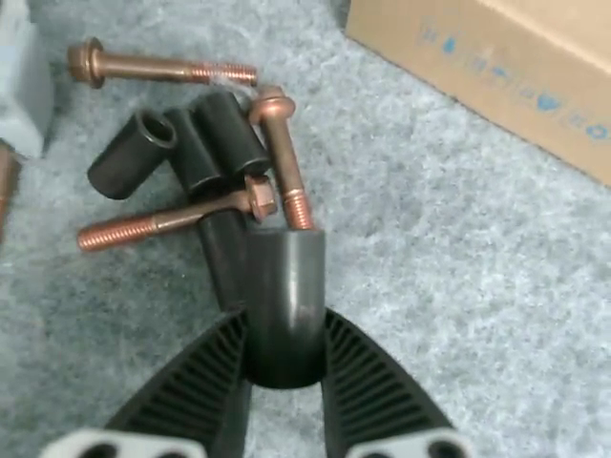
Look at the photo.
> Please report the distance between the lens and pixel (102,317). Answer in mm. Use a full sentence.
The z-distance from the camera to pixel (102,317) is 156 millimeters.
> Please tell me the depth of the sleeve near (284,277) as seen from the camera. Answer in mm. Use a full sentence.
The camera's distance to the sleeve near (284,277) comes out to 105 millimeters.
> What is the distance between the camera and pixel (384,258) in mm? Use a full sentence.
Pixel (384,258) is at a depth of 171 millimeters.
> Compare the depth of pixel (225,364) and pixel (80,420). Which is farther? Use a full sentence.
Depth comparison of pixel (225,364) and pixel (80,420): the farther is pixel (80,420).
> I want to know how far pixel (516,229) is from the camera. Answer in mm. Use a full sentence.
The camera is separated from pixel (516,229) by 180 millimeters.
> How far is pixel (439,393) from me, looking through this camera in mm? Use a full sentence.
The estimated depth of pixel (439,393) from the camera is 159 millimeters.
> Report the depth value at pixel (115,264). Answer in mm. Use a full sentence.
From where the picture was taken, pixel (115,264) is about 162 millimeters away.
> Pixel (516,229) to the sleeve near (284,277), how far in mm? Use a full sentence.
Between pixel (516,229) and the sleeve near (284,277), the distance is 118 millimeters.
